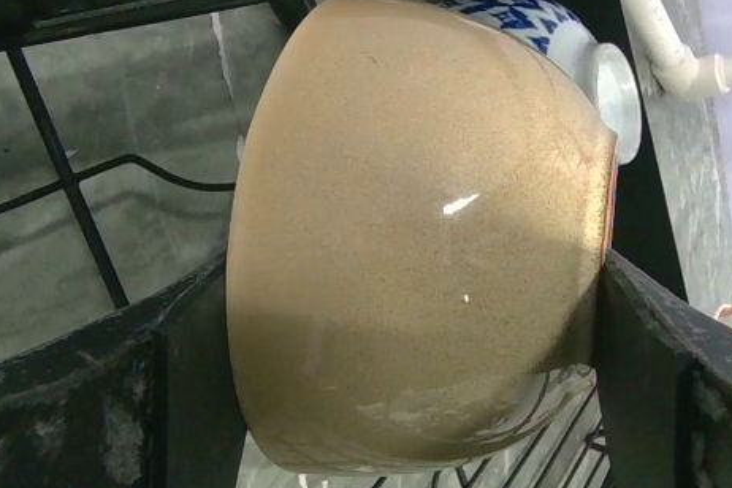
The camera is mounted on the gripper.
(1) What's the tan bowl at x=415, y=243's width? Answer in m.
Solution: About 0.066 m, judging by the image.
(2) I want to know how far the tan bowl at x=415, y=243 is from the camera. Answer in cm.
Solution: Somewhere near 11.5 cm.
